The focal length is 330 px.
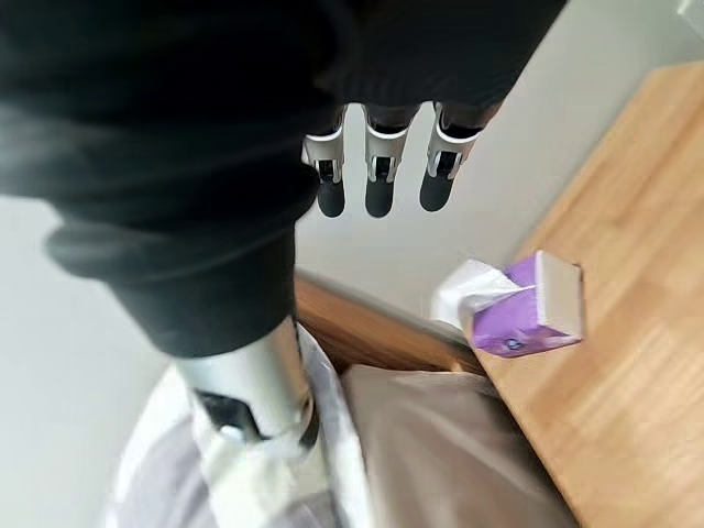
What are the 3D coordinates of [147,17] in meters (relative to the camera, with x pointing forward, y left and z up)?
(0.037, 0.022, 0.029)

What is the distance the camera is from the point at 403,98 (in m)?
0.067

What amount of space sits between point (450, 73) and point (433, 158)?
0.282ft

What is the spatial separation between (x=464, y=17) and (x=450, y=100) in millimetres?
19

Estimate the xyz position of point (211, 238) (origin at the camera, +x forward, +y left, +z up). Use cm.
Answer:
(5.9, 2.3, 0.7)

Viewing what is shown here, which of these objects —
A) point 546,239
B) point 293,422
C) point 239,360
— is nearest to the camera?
point 239,360

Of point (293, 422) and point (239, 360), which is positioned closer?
point (239, 360)

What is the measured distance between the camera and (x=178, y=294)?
2.69 inches

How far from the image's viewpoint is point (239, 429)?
116mm

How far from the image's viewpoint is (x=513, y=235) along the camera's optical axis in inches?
23.98

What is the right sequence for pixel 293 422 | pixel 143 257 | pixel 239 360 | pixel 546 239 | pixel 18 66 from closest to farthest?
pixel 18 66 < pixel 143 257 < pixel 239 360 < pixel 293 422 < pixel 546 239

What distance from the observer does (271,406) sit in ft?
0.373

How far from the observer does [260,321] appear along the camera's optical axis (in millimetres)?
84

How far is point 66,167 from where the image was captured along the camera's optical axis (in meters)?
0.046

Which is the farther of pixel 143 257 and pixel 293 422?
pixel 293 422

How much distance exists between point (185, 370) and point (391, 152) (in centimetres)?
11.5

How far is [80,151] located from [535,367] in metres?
0.494

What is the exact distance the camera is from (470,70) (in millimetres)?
62

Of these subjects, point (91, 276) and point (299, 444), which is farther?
point (299, 444)

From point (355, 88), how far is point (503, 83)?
0.031 m

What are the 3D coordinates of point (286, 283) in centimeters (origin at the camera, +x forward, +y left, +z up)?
(8.2, 1.4, -0.2)

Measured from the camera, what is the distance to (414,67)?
0.059 metres
